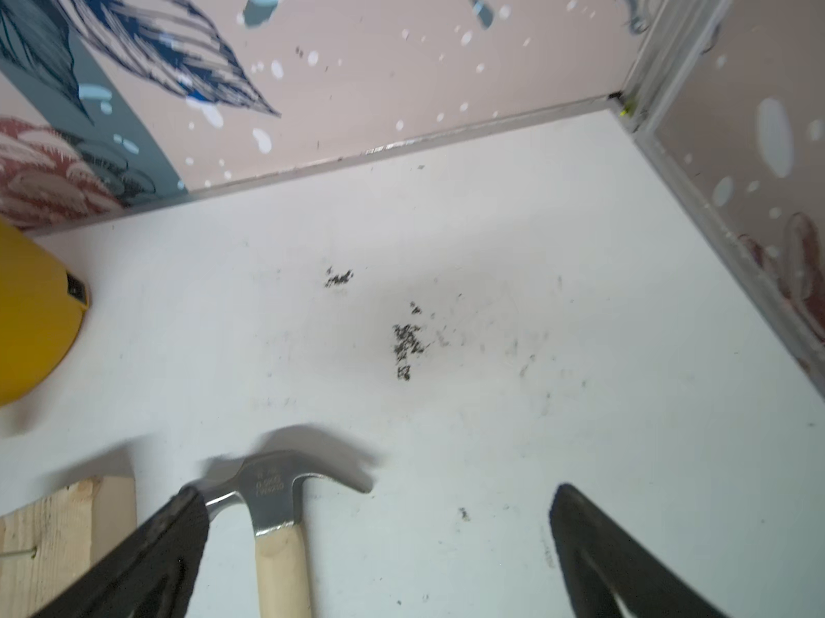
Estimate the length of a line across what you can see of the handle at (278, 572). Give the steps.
Actual size ≈ 3.2 cm
Edge pixels: (257, 575), (307, 570)
Apparent size = √((307 − 257)² + (575 − 570)²) = 50 px
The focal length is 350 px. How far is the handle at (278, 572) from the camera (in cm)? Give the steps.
Distance = focal length × actual size ÷ apparent size = 350 × 3.2 ÷ 50 = 22.4 cm
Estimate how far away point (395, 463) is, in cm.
26.2
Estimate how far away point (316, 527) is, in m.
0.250
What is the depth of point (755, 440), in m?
0.243
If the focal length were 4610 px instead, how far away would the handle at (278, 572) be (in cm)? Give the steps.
Distance = focal length × actual size ÷ apparent size = 4610 × 3.2 ÷ 50 = 295.0 cm
